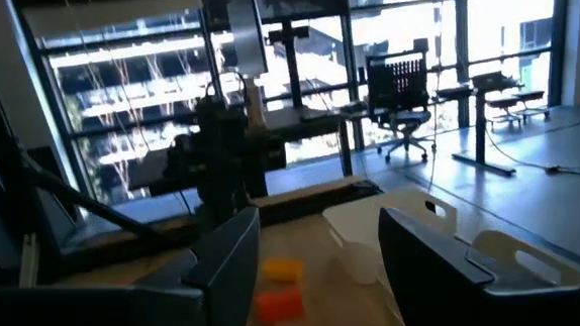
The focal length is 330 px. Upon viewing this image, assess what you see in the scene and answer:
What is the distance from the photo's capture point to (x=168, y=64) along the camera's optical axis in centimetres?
321.4

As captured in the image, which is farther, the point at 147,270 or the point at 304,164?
the point at 304,164

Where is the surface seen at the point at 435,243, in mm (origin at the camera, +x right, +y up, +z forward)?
(34, -19, 77)

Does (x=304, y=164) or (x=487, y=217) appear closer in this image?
(x=487, y=217)

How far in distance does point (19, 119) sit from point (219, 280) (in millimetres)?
3620

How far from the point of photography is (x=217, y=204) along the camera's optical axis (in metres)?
0.73

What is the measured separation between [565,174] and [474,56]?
1.84 m

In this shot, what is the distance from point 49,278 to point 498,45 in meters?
4.79

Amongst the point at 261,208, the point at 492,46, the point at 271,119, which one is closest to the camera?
the point at 261,208

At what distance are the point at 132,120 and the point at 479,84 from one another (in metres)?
3.29

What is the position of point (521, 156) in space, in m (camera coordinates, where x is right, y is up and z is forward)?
(2.241, 0.058, 3.123)

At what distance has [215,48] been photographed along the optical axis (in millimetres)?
3255

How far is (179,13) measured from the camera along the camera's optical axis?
10.094 feet

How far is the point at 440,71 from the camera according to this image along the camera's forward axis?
384.4cm

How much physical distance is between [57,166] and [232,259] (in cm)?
356.6

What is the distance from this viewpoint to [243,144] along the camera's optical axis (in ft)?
1.98

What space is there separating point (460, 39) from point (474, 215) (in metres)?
2.46

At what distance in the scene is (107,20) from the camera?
112.21 inches

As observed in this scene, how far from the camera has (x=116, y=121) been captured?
323.7 cm

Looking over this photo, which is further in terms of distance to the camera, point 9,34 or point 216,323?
point 9,34

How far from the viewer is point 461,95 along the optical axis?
2978 millimetres

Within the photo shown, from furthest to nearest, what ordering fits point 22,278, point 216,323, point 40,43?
1. point 40,43
2. point 22,278
3. point 216,323

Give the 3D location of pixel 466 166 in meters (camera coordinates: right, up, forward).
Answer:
(1.730, -0.030, 3.186)
